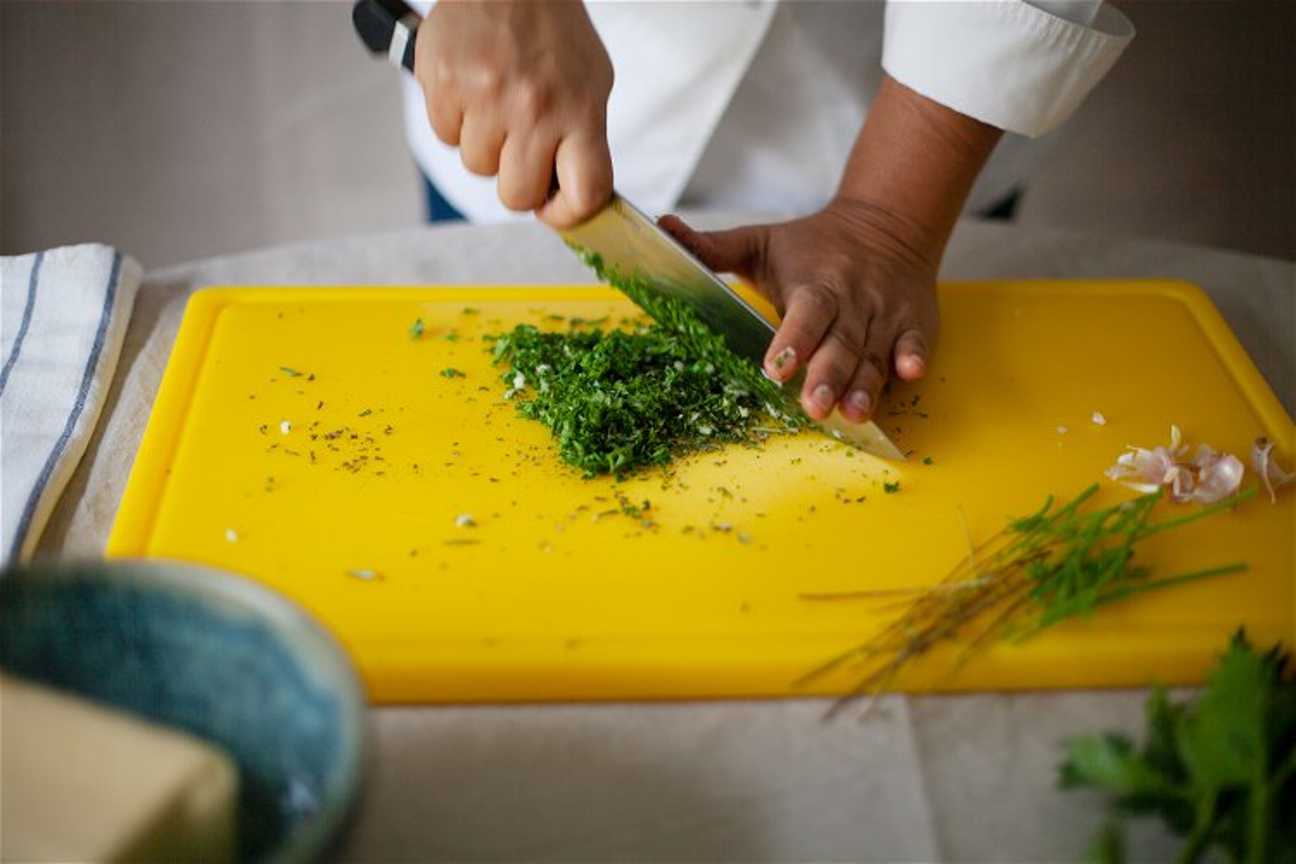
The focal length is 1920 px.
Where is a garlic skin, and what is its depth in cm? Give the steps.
Location: (1179, 472)
Endpoints: (1103, 472), (1241, 477)
Span in the image = sqrt((1241 - 1103)**2 + (477 - 472)**2) = 138 px
Actual span ~ 5.4 cm
Depth = focal length * actual span / span in the image = 1920 * 5.4 / 138 = 75.1 cm
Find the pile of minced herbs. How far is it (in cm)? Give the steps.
Location: (640, 387)
Endpoints: (495, 360), (806, 422)
Span in the image = sqrt((806 - 495)**2 + (422 - 360)**2) = 317 px
Actual span ~ 13.0 cm
Depth = focal length * actual span / span in the image = 1920 * 13.0 / 317 = 78.7 cm
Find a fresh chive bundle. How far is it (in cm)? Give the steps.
Location: (1020, 583)
Endpoints: (802, 679), (1251, 489)
Span in the image = sqrt((1251 - 802)**2 + (679 - 489)**2) = 488 px
Actual span ~ 17.9 cm
Depth = focal length * actual span / span in the image = 1920 * 17.9 / 488 = 70.4 cm
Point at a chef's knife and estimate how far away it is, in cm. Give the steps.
Location: (704, 301)
Endpoints: (597, 215), (904, 457)
Span in the image = sqrt((904 - 597)**2 + (457 - 215)**2) = 391 px
Actual span ~ 15.8 cm
Depth = focal length * actual span / span in the image = 1920 * 15.8 / 391 = 77.6 cm
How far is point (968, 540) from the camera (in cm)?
73.0
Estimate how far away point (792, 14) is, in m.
0.88
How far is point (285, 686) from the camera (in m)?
0.58
